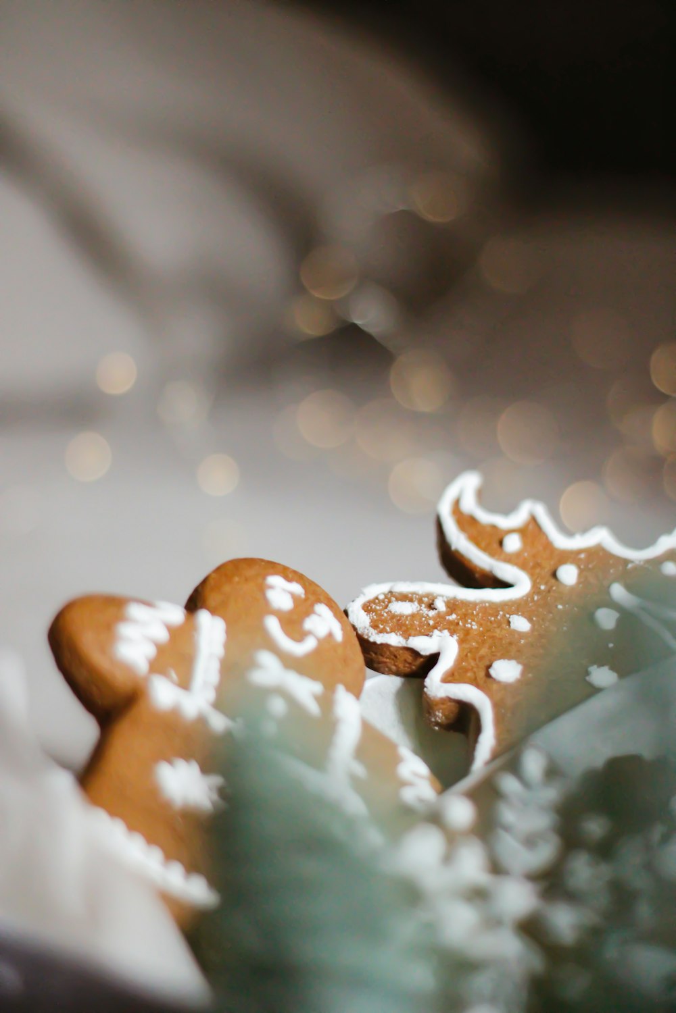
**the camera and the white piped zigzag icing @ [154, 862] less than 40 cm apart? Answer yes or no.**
yes

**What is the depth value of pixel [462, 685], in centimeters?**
25 cm

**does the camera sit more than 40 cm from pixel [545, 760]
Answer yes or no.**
no

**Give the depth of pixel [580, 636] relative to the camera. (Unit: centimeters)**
26 cm

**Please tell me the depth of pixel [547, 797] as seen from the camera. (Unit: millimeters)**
225 mm

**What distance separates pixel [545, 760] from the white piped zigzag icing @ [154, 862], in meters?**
0.08 m

